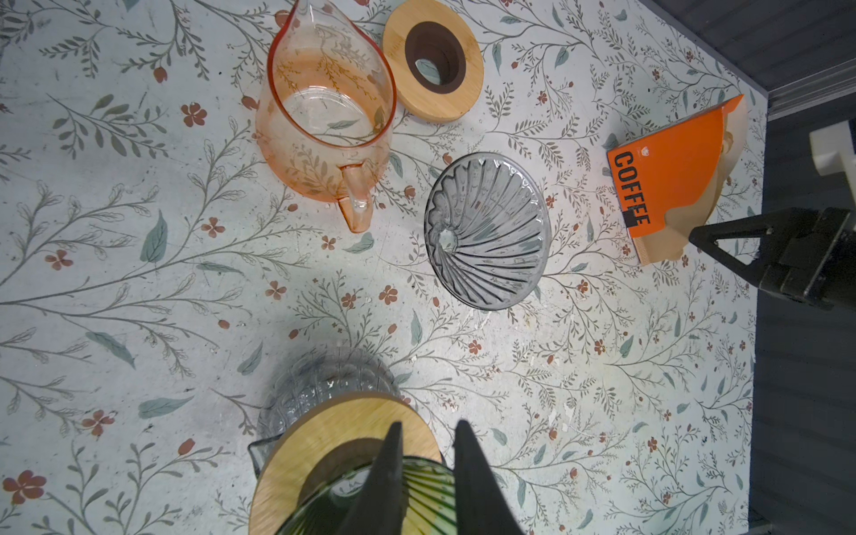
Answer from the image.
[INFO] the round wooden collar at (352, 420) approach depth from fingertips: 4.8 cm
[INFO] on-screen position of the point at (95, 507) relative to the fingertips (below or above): below
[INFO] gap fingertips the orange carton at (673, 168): 39.2 cm
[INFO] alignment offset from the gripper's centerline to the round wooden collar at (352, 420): 3.9 cm left, 5.2 cm down
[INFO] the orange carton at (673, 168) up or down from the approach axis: up
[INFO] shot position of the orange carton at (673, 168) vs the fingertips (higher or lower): higher
